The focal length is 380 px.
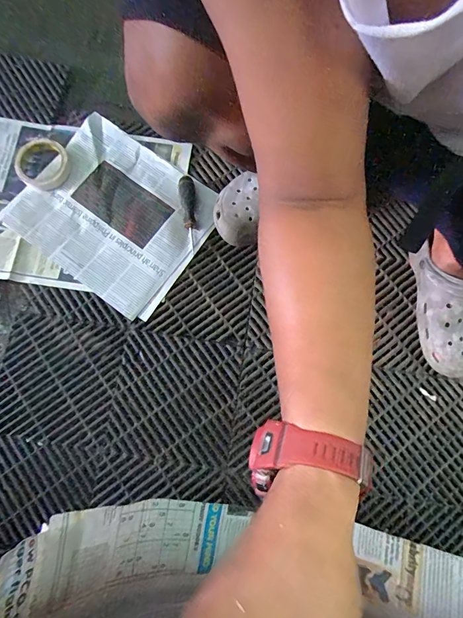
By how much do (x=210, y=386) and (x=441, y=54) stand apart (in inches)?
20.60

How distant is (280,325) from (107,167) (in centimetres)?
56.7

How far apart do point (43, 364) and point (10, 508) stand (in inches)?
8.71

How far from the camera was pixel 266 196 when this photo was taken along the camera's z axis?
31.0cm

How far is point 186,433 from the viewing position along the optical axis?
0.62 m

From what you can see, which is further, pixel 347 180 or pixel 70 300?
pixel 70 300

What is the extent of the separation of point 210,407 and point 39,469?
285 mm

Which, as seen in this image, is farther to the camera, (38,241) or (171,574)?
(38,241)

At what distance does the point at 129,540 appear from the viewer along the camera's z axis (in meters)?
0.38

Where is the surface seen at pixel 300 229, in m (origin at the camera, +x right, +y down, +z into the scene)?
(0.053, -0.061, 0.292)

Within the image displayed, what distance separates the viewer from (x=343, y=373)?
0.853 feet

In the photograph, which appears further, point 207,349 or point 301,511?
point 207,349

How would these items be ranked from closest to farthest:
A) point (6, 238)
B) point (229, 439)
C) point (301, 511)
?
point (301, 511), point (229, 439), point (6, 238)

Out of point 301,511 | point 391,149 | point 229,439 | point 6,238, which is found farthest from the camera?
point 6,238

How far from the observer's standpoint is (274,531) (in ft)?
0.66

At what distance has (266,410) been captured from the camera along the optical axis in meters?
0.63

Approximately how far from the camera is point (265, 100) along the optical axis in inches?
10.34

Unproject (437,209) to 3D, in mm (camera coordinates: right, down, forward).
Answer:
(209, -101, 383)

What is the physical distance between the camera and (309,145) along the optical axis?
0.27 meters

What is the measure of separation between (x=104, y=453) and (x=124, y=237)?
0.37 meters

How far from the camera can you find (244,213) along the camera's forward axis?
655 millimetres

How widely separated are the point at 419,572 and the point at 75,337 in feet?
1.91

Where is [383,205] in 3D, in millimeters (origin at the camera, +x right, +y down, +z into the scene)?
(156, -106, 387)
